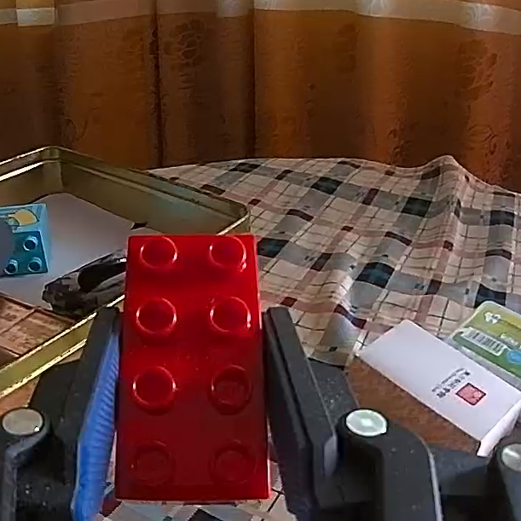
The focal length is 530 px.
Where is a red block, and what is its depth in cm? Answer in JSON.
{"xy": [189, 398], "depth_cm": 10.0}
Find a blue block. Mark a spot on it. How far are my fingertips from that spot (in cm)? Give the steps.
Where the fingertips would meet: at (193, 332), depth ~ 12.9 cm
Blue block: at (28, 221), depth ~ 32.2 cm
Forward = object depth - fingertip depth = 32.2 - 12.9 = 19.3 cm
Right of the fingertips ~ -10.3 cm
Down from the fingertips ~ -1.5 cm
Distance = sqrt(forward**2 + right**2 + down**2) = sqrt(19.3**2 + (-10.3)**2 + (-1.5)**2) = 21.9 cm
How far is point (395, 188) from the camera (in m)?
0.430
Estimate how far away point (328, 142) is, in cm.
74.9
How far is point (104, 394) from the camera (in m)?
0.092
